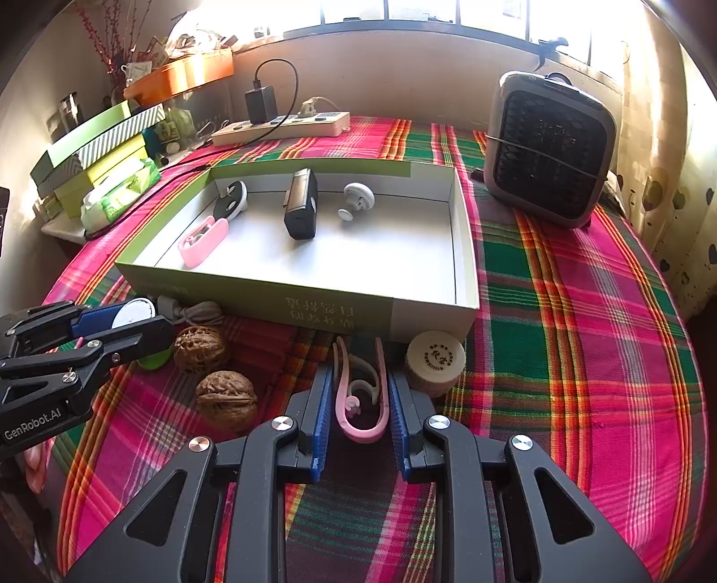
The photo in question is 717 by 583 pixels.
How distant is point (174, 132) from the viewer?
428 mm

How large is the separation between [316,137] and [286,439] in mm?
411

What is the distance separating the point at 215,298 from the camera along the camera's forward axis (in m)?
0.144

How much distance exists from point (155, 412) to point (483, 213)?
28.1cm

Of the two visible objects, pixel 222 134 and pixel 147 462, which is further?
pixel 222 134

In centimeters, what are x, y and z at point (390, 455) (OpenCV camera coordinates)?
(1.5, 6.7, 10.5)

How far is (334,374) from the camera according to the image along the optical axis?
0.114 meters

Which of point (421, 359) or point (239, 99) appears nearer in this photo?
point (421, 359)

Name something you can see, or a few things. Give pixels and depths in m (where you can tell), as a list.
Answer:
- box (314, 310): 0.131 m
- tissue pack (121, 193)
- grey fan heater (551, 148): 0.157 m
- pink clip (359, 395): 0.111 m
- power strip (284, 129): 0.368 m
- round wooden cap (435, 363): 0.112 m

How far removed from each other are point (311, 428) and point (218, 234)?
0.178m

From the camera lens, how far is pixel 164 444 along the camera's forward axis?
0.105m

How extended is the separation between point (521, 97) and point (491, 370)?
8.22 inches

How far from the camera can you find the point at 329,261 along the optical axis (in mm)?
180

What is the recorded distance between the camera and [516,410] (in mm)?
112

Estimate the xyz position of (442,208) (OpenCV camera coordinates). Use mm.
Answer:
(71, -77, 213)

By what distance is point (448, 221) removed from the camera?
0.201m

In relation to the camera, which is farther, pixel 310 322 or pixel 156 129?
pixel 156 129

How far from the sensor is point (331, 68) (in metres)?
0.425
